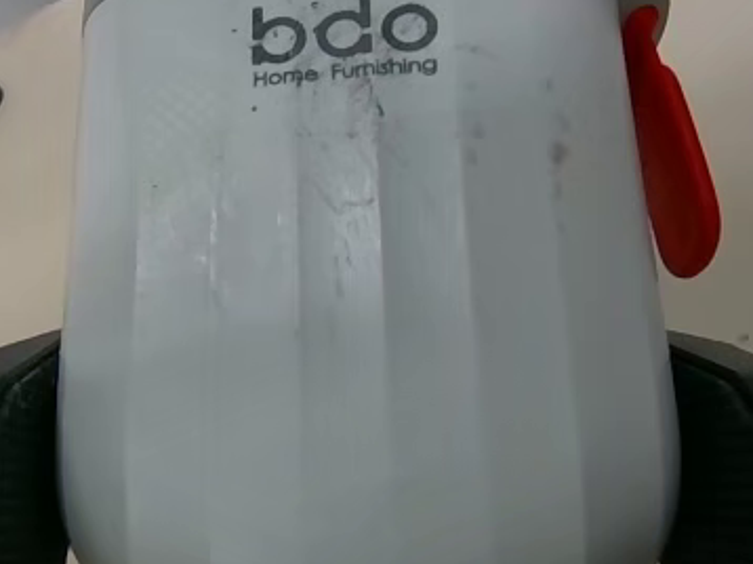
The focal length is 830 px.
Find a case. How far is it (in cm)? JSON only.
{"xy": [362, 287], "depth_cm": 7.4}
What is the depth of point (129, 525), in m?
0.07
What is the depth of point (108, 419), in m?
0.08
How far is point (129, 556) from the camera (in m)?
0.07
